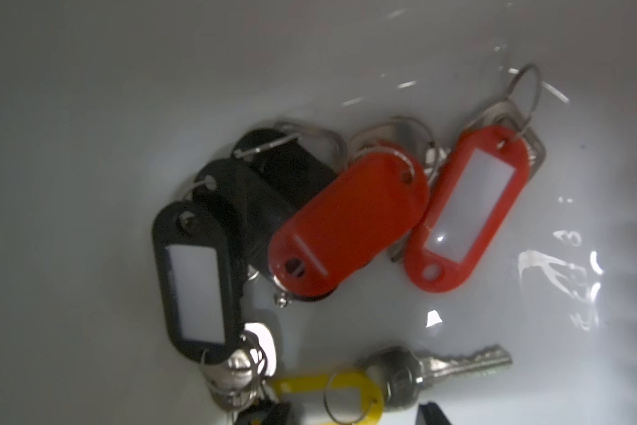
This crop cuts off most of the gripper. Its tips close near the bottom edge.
**What lateral and vertical jog brings the TCP onto the line toward the small silver metal key located at x=403, y=373 (inches)? Digits only. Count right and up as positive.**
[0.8, 0.2]

**What lateral and vertical jog brings the TCP onto the line toward the red-tagged key located at x=366, y=209 (inches)? Digits only. Count right and up as positive.**
[0.3, 2.3]

**I want to know how far the red-tagged key located at x=366, y=209 is from the camera. (Unit: inches) Digits only.**
3.4

**If the hand keeps moving straight where it points, how far until the fingertips are level with the yellow-tagged key located at x=339, y=415 (inches)? Digits only.**
0.4

**am I lined up on the yellow-tagged key located at x=339, y=415 to within 1 inch**
Yes.

**What is the projected distance from the fingertips to the small silver metal key located at x=403, y=373 along the approach direction (inches)? Digits only.**
0.6

